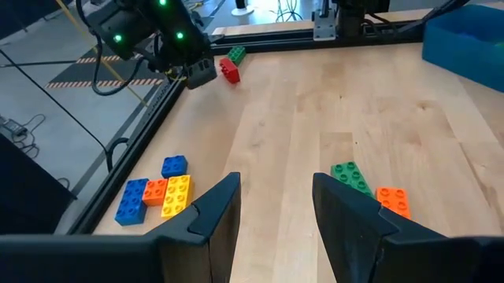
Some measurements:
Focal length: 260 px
the yellow block at [177, 196] left/right from fingers:
11 centimetres to the left.
fingertips to the yellow block at [177, 196] along approach axis:
20 centimetres.
L/R of the green block at [345, 171] w.r.t. gripper:
Right.
planar end effector move to the orange block at [390, 196]:
15 centimetres to the right / 10 centimetres down.
